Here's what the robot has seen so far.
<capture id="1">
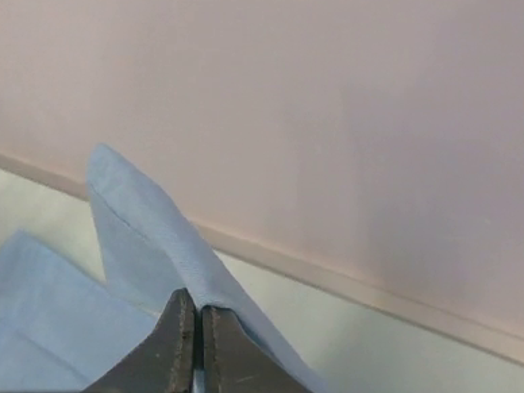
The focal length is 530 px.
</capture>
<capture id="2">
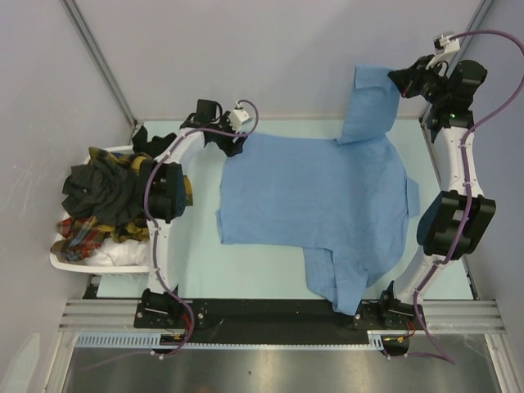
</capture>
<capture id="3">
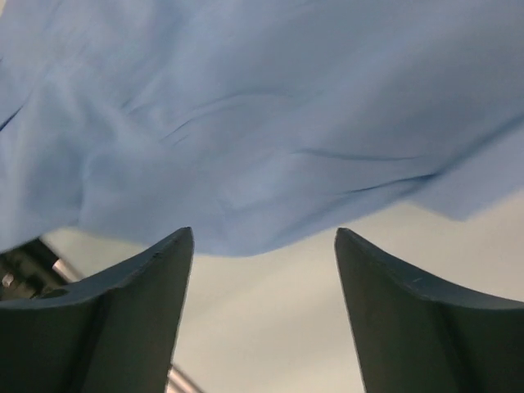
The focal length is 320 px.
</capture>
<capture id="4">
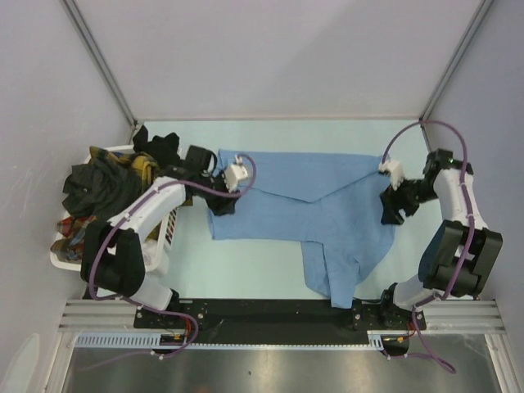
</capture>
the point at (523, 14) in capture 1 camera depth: 26.4 centimetres
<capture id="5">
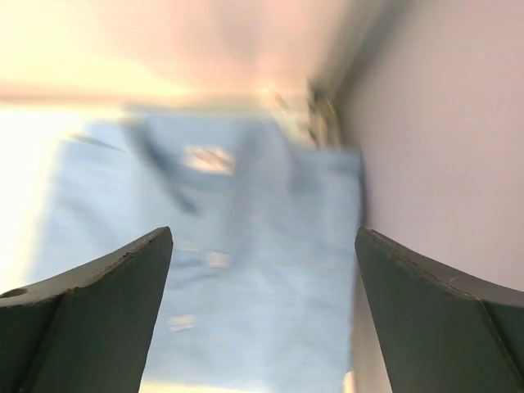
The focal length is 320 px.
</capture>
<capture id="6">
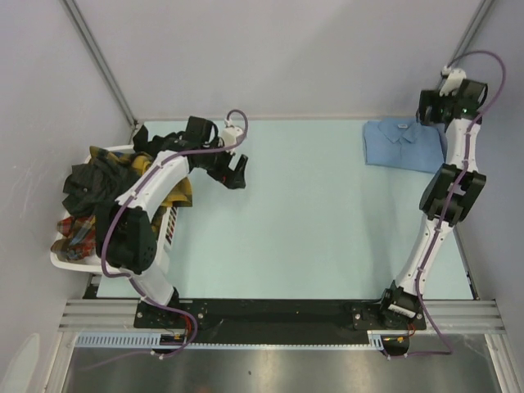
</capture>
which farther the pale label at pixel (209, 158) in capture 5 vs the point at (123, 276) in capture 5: the pale label at pixel (209, 158) in capture 5
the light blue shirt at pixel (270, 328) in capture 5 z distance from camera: 31.3 centimetres
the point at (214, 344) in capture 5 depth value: 30.4 centimetres
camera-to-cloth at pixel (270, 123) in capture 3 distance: 25.4 centimetres
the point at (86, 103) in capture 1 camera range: 51.8 centimetres
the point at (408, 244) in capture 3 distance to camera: 26.8 centimetres
